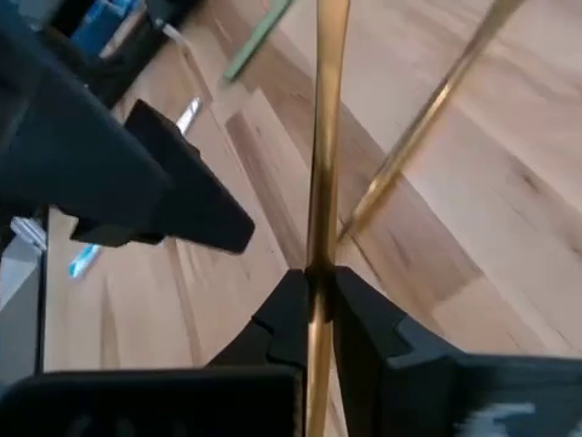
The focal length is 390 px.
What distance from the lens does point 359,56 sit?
26.6cm

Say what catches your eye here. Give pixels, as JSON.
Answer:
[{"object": "bronze fork", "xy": [327, 134]}]

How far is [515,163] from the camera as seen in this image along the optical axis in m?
0.182

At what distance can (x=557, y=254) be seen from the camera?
0.160m

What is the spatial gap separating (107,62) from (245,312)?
40.1 centimetres

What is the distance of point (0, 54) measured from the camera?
0.077 metres

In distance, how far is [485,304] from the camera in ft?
0.560

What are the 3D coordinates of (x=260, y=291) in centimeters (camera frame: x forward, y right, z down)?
(25.3, -2.0, 4.7)

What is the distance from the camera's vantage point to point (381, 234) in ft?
0.698

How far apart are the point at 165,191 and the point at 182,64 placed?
39.1cm

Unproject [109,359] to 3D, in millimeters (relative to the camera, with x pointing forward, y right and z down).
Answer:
(333, -157, 122)

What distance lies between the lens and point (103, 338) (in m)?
0.352

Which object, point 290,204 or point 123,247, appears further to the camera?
point 123,247

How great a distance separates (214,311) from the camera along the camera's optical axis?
0.273 meters

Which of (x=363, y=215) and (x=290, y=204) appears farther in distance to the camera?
(x=290, y=204)

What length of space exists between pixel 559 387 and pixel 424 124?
7.92 inches

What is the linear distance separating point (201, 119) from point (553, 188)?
0.290 m

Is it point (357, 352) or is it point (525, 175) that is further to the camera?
point (525, 175)
